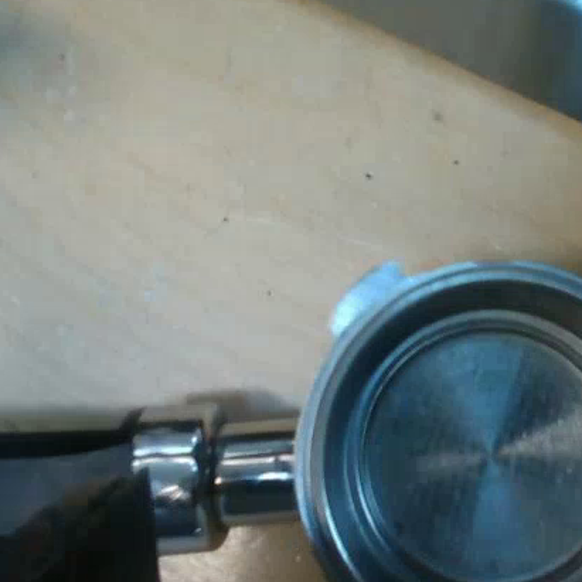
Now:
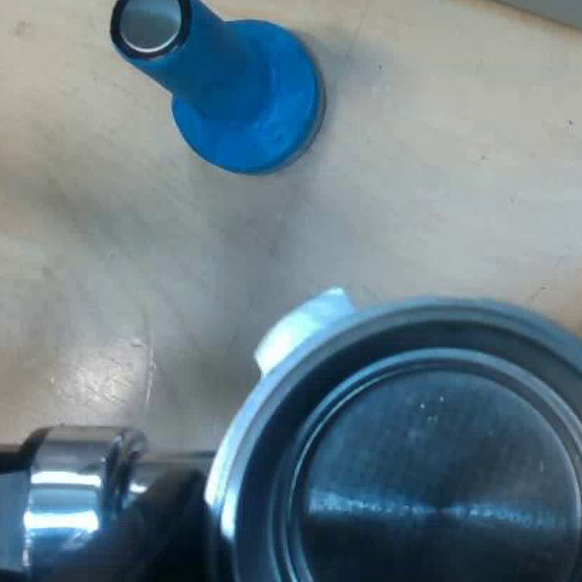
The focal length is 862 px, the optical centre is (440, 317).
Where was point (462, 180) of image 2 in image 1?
[189, 255]
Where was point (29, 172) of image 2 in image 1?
out of view
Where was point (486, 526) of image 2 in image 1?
moved
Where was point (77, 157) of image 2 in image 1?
out of view
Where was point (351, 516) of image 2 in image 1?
moved
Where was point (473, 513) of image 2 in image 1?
moved
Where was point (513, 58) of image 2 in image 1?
[282, 63]
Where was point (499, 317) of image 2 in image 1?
moved
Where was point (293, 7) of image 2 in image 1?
out of view
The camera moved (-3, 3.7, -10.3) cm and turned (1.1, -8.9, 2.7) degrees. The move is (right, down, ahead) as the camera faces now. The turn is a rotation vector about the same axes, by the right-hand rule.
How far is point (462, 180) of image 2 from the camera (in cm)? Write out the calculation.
Match in image 1: (189, 255)
Lens distortion: small
Corrected for the turn = (189, 255) rotated by (-1.1, 8.9, -2.7) degrees = (327, 282)
Shift in x = 327 − 462 = -135 px
Pixels from centre = 327 − 440 = -113 px
Depth = (focal length × move right − pixels from centre × move ahead) / shift = (862 × (-3) − (-113) × (-10.3)) / (-135) = (-2586 − 1163.9) / (-135) = -3749.9 / (-135) = 27.8 cm
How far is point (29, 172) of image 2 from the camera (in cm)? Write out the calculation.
Match in image 1: out of view, so can't triangulate
Depth by eye ≈ 31.3 cm
